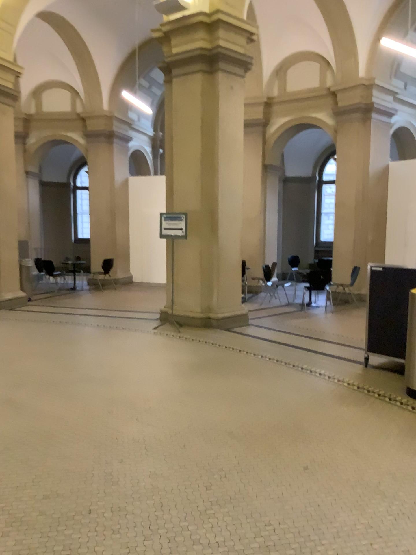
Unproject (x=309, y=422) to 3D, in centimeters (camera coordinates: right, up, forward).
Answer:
(80, -117, 370)

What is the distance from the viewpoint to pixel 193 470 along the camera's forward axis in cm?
297

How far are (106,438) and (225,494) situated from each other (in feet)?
3.61

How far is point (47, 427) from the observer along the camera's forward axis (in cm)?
358

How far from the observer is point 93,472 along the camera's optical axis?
9.61 ft

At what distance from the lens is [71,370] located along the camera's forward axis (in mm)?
4930

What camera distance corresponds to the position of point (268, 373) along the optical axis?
496 centimetres

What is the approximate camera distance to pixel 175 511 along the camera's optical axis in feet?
8.36

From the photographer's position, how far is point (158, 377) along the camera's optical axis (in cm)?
480

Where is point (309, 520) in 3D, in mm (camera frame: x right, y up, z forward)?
(540, -1308, 2492)

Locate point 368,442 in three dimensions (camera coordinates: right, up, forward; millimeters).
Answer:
(1155, -1204, 3371)

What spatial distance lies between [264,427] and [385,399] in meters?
1.32

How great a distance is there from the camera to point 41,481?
9.28 ft

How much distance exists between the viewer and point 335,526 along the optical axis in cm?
244
